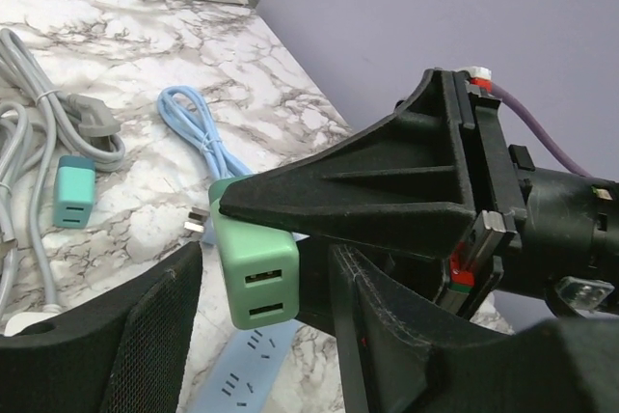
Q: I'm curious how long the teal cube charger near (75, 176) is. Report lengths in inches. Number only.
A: 2.3
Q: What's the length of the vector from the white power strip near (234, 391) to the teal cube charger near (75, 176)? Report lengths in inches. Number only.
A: 8.0
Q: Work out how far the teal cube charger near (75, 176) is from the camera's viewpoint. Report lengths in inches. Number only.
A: 12.9
